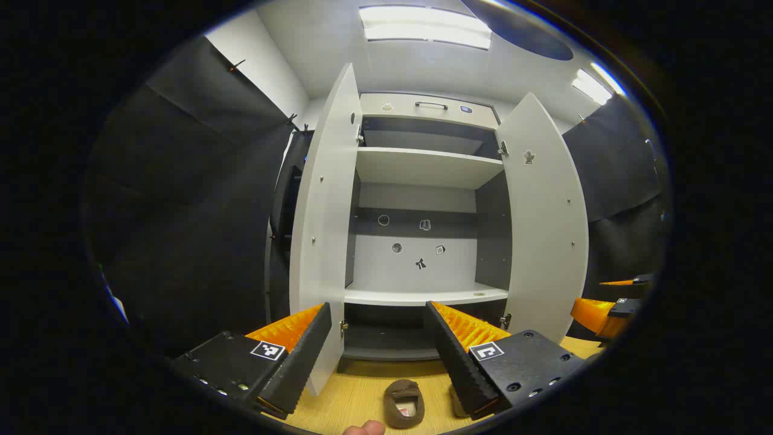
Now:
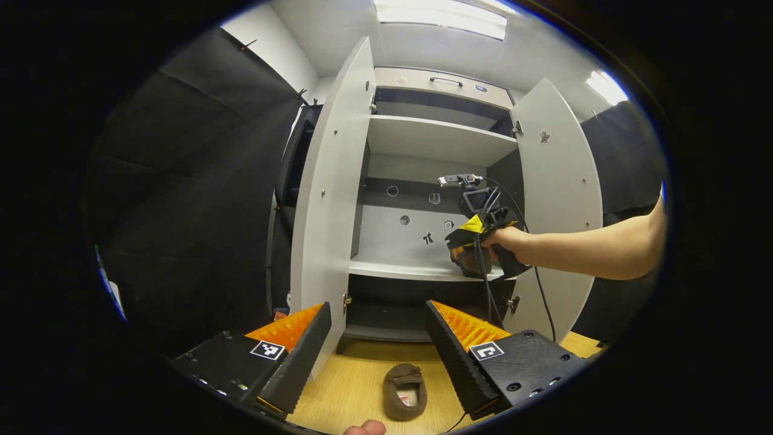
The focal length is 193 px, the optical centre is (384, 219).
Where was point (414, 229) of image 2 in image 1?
[407, 256]
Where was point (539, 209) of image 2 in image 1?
[526, 230]
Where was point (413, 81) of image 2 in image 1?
[399, 107]
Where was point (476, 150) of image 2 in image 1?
[463, 174]
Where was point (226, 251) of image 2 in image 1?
[224, 278]
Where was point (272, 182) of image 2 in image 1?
[266, 211]
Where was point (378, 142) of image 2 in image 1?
[367, 173]
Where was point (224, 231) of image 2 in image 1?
[222, 258]
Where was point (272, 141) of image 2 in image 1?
[265, 169]
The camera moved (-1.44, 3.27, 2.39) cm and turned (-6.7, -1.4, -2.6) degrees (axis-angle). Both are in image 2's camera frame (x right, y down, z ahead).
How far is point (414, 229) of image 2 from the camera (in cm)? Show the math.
In image 1: (407, 256)
Lens distortion: small
Without the rotation = (407, 256) rotated by (6.7, 1.4, 2.6) degrees = (410, 234)
Parallax in y = 234 - 229 = 5 px, too small to triangulate
Depth ≈ 72.5 cm
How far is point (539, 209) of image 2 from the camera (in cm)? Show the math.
In image 1: (526, 230)
Lens distortion: too large to triangulate
Depth ≈ 37.0 cm
